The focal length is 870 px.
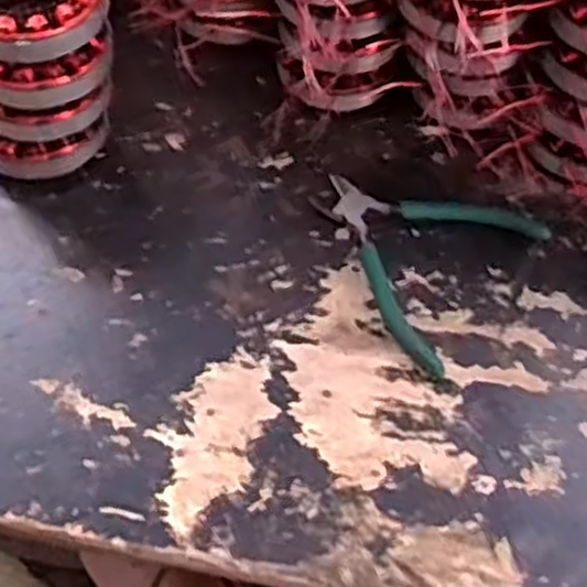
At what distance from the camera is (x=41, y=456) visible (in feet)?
1.608

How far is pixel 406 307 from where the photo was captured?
1.772ft

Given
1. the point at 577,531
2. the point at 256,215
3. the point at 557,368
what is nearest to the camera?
the point at 577,531

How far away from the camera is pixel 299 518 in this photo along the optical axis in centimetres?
47.4

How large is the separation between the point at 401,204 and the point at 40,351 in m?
0.243

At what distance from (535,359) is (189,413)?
0.207 metres

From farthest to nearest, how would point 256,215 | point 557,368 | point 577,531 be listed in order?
point 256,215 > point 557,368 > point 577,531

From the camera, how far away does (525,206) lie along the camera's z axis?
0.574 metres

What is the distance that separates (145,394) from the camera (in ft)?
1.675

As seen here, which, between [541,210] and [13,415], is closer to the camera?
[13,415]

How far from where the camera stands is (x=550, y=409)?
1.659 ft

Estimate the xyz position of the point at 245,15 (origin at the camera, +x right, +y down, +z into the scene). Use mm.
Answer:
(-34, -195, 601)

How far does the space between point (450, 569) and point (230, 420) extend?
14.4cm

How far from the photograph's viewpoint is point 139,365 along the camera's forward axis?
520mm

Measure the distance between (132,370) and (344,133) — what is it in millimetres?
223

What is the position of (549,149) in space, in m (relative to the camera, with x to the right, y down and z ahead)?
(0.173, -0.097, 0.574)

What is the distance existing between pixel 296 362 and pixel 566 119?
230 mm

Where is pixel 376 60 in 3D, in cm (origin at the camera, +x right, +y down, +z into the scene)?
(5.5, -15.7, 57.5)

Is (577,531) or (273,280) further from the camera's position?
(273,280)

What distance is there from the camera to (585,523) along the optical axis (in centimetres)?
47.4

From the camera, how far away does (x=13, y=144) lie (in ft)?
1.839

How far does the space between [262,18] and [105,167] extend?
0.151 meters
